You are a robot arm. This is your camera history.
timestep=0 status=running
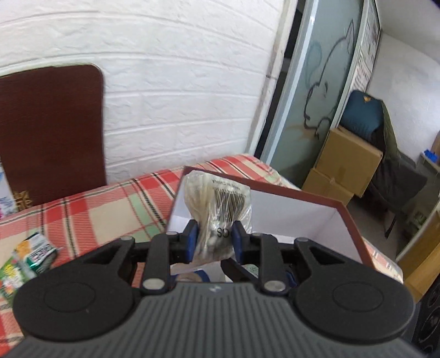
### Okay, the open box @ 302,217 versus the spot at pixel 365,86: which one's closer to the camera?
the open box @ 302,217

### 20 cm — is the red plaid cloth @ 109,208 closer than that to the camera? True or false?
false

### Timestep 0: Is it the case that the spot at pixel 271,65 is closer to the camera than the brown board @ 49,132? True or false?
false

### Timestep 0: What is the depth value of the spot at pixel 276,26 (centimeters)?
~45.9 cm

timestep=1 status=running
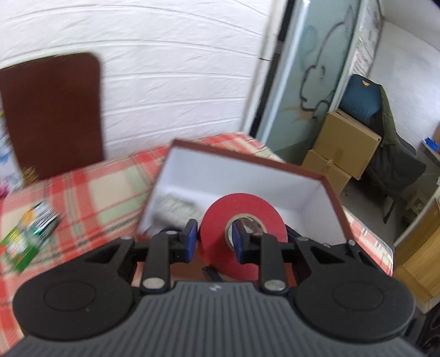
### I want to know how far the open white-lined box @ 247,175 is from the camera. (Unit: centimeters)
~33.7 cm

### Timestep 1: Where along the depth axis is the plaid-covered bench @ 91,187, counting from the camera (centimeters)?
~31.3 cm

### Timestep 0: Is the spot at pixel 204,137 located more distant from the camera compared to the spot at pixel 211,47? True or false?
true

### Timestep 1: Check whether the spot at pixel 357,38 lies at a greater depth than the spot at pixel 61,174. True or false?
true

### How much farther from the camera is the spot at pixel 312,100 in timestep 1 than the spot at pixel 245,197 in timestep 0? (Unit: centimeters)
79.4 cm

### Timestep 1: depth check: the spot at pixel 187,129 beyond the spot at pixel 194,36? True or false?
true

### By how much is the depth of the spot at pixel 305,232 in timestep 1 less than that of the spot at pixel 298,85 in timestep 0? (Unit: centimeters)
32.5 cm

